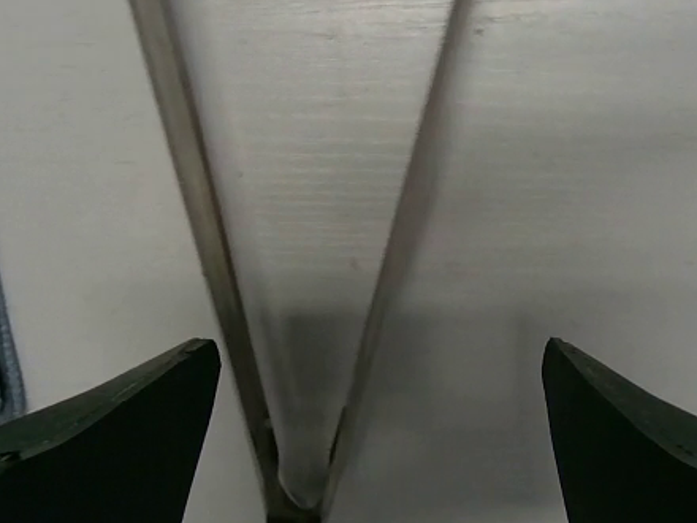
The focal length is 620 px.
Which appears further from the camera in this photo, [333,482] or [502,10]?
[333,482]

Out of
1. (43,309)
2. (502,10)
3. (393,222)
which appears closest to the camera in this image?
(502,10)

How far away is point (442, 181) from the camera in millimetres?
172

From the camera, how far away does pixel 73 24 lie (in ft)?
0.572

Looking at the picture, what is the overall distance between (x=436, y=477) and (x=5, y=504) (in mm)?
150

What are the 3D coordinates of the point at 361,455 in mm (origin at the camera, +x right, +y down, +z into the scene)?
(5, 64, 203)

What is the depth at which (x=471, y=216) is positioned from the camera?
0.570 ft

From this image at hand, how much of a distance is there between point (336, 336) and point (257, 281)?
29 millimetres

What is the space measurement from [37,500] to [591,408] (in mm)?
90

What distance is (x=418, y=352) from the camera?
18.9cm

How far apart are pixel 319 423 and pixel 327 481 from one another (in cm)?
2.2

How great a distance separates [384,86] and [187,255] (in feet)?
0.250

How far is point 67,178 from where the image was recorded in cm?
18.8

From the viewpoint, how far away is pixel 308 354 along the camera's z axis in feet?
0.637

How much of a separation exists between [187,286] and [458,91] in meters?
0.098

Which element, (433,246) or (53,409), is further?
(433,246)

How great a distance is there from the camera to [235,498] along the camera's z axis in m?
0.215

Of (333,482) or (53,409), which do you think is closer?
(53,409)

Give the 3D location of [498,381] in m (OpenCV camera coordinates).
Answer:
(0.046, 0.037, 0.188)

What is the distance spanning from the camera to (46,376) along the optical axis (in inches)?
8.27

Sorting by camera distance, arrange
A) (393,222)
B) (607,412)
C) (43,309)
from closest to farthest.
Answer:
(607,412) < (393,222) < (43,309)

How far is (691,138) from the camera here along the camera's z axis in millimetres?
158

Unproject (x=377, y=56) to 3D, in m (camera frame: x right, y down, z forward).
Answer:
(0.008, -0.054, 0.165)
